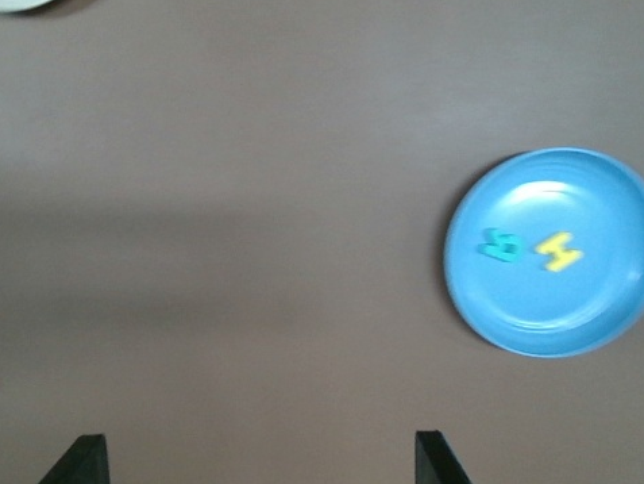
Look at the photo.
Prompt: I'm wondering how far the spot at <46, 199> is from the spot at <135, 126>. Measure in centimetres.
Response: 11.5 cm.

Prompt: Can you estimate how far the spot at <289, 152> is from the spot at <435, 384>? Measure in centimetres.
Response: 27.5 cm.

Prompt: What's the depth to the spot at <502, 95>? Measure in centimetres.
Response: 49.0 cm.

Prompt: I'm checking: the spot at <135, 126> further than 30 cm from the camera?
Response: Yes.

